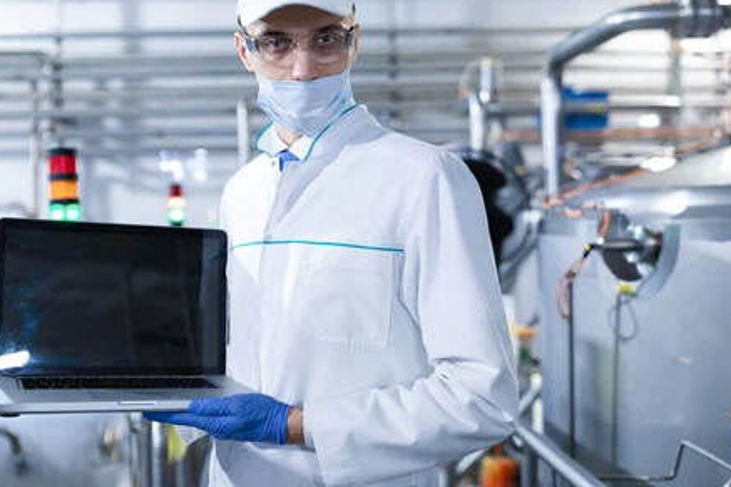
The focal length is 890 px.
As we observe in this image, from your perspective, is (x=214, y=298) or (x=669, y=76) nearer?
(x=214, y=298)

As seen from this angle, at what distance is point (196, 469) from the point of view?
233cm

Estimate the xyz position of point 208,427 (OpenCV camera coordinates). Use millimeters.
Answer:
(-169, 198, 960)

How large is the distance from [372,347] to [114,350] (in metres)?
0.32

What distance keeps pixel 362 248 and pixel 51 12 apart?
126 inches

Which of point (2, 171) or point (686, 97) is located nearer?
point (2, 171)

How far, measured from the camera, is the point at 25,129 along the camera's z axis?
3.86 meters

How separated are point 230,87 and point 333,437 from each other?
319 centimetres

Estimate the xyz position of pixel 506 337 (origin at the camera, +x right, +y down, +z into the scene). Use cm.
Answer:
(15, 10, 98)

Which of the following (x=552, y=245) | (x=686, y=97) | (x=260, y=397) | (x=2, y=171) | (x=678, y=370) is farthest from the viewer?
(x=686, y=97)

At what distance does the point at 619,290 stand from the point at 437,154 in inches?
32.1

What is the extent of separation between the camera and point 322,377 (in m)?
1.04

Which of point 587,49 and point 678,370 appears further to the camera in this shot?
point 587,49

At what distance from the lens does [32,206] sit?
3820 mm

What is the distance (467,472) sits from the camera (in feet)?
11.3

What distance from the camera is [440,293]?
3.18ft

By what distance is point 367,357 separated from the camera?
1.04 metres

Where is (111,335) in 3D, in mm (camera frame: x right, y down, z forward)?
(-313, 113, 1089)

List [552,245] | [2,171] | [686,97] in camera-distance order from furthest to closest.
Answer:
[686,97] > [2,171] > [552,245]

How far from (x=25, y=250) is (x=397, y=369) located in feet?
1.51

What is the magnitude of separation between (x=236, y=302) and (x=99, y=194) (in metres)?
3.21

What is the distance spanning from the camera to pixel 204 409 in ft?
3.15

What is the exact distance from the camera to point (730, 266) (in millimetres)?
1449
